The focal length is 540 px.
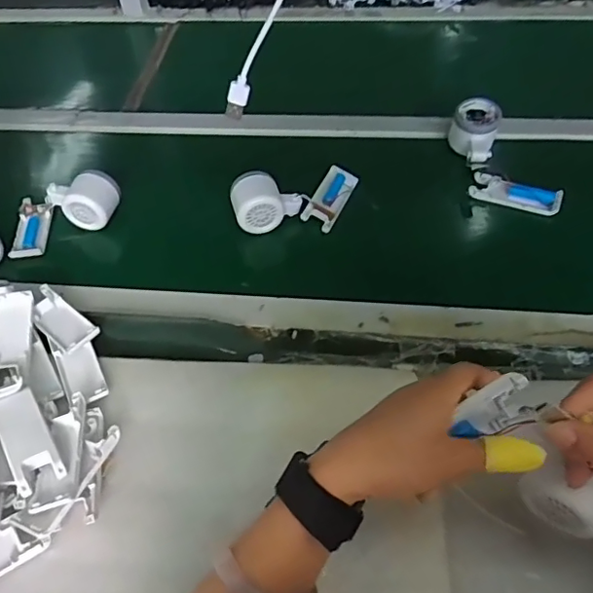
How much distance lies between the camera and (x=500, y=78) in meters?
1.33

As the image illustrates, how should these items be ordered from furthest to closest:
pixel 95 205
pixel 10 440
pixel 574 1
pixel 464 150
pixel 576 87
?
pixel 576 87 → pixel 574 1 → pixel 464 150 → pixel 95 205 → pixel 10 440

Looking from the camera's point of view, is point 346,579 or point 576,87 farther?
point 576,87

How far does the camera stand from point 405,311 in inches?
22.74

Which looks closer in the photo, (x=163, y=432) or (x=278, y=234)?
(x=163, y=432)

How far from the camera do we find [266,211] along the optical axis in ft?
2.10

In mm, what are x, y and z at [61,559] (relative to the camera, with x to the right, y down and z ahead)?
(-189, 211, 420)

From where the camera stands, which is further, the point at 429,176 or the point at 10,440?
the point at 429,176

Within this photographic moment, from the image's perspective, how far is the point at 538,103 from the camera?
1.28m

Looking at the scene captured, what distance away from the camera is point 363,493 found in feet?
1.18

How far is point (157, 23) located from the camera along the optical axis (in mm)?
1000

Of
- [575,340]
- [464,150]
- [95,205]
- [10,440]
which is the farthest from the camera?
[464,150]

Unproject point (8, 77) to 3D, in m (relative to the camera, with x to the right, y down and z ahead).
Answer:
(-0.641, -0.484, 1.180)

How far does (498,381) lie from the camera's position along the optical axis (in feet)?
1.18

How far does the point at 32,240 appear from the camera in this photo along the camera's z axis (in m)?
0.66

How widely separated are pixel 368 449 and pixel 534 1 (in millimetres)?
958

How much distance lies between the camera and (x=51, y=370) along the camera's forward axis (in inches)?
20.85

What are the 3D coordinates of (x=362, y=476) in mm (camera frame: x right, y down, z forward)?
(43, 121, 361)

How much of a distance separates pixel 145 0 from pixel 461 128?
0.66 meters

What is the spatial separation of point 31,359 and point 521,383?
447mm

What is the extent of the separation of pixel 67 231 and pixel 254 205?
244 millimetres

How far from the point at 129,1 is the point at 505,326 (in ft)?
2.84

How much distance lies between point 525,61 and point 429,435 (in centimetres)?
116.6
